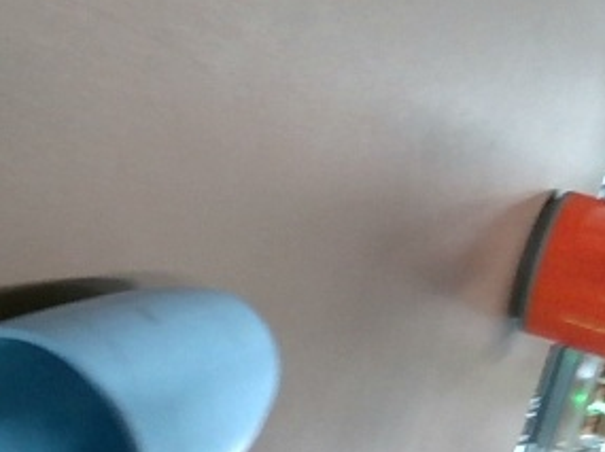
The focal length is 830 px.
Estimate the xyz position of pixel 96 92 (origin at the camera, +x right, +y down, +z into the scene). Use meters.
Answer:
(-0.063, -0.041, 0.251)

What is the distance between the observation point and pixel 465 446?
999 millimetres

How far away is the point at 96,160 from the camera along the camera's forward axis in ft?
0.85

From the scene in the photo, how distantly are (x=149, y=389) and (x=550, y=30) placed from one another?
0.67m

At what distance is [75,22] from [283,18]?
122 millimetres

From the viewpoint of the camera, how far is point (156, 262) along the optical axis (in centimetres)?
30.5

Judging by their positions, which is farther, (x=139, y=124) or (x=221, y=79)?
(x=221, y=79)

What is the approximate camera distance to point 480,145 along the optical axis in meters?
0.67

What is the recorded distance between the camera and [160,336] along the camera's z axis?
22.4 centimetres

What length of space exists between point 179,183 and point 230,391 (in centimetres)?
9.3

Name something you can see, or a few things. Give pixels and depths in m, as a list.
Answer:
- cup (90, 442): 0.255 m

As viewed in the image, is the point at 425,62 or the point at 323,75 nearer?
the point at 323,75

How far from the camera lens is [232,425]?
0.791ft

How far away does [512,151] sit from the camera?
77.6cm

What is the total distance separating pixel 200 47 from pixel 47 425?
0.461ft

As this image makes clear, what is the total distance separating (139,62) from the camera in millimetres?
266

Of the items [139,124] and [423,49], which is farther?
[423,49]

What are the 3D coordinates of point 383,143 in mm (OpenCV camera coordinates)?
(45, -47, 481)
